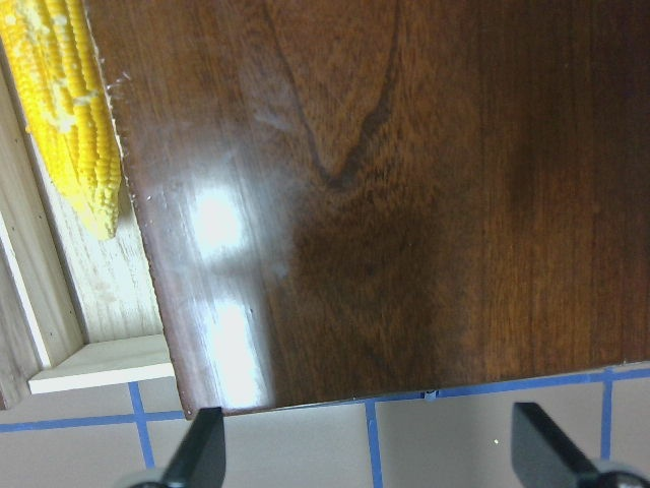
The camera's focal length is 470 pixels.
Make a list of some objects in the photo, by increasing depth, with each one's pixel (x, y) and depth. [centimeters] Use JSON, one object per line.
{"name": "yellow corn cob", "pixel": [49, 48], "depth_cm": 25.6}
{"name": "light wooden drawer", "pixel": [78, 309], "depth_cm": 34.1}

